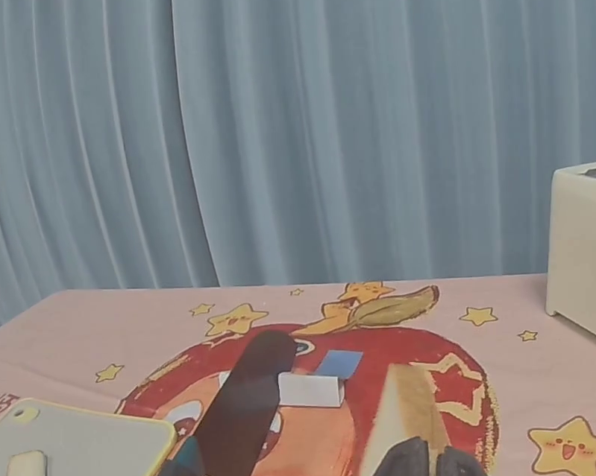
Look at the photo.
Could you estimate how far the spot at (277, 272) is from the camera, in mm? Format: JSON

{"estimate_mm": 1154}

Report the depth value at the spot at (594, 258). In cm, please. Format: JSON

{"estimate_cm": 26.2}

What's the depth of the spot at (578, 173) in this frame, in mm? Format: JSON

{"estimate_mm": 277}

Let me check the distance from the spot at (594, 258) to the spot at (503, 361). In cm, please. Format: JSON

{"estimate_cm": 12.5}

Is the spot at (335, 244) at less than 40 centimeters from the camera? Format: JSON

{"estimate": false}

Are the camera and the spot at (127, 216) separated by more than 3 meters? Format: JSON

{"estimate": false}

